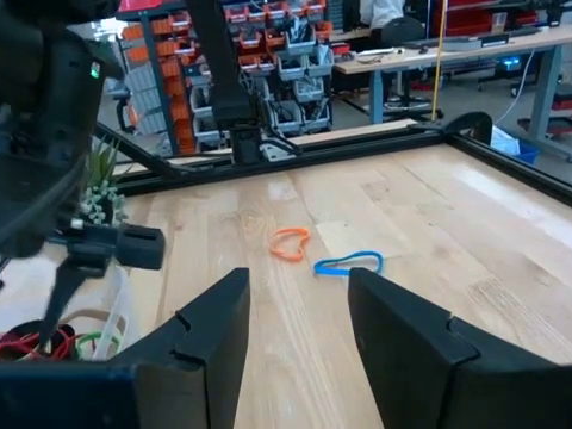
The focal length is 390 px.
Input: Looking at this photo, is the spot at pixel column 191, row 328 or the spot at pixel column 238, row 140 farther from where the picture was taken?
Output: The spot at pixel column 238, row 140
Input: Looking at this photo, is the spot at pixel column 230, row 231 or the spot at pixel column 171, row 130 farther from where the picture was taken?
Output: The spot at pixel column 171, row 130
Input: Looking at this photo, is the spot at pixel column 290, row 70 or the spot at pixel column 54, row 352 farther from where the picture was taken?
Output: The spot at pixel column 290, row 70
Input: need distance the spot at pixel column 230, row 231 to the spot at pixel column 54, row 352
No need to be exact.
Output: 0.26 m
Input: Give me the depth of the spot at pixel column 571, row 125. No need to be exact.
Output: 2.71 m
Input: If you measured straight from the spot at pixel column 171, row 130 to the spot at pixel column 571, row 125 with a ruler, what would you get? No need to be exact.
Output: 2.67 m
Input: What's the as-the-crow-flies distance from the spot at pixel column 238, row 140 to the spot at pixel column 191, row 328? No need to be exact.
Output: 0.62 m
